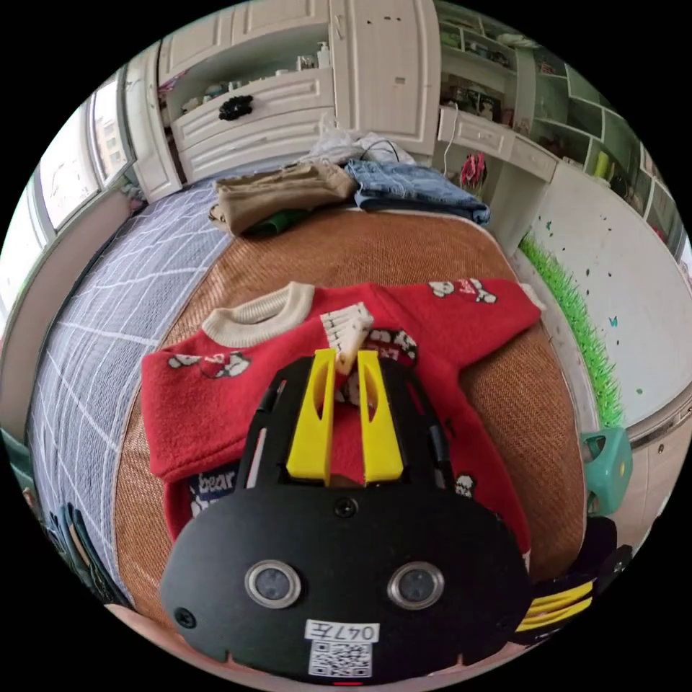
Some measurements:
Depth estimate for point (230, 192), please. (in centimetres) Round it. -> Roughly 57 cm.
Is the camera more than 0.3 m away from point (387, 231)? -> yes
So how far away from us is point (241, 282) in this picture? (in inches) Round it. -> Depth: 22 in.
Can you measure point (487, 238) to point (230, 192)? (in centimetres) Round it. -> I get 111 cm.
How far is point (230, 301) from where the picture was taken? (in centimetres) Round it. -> I'd say 52 cm.
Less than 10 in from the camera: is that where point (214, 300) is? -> no
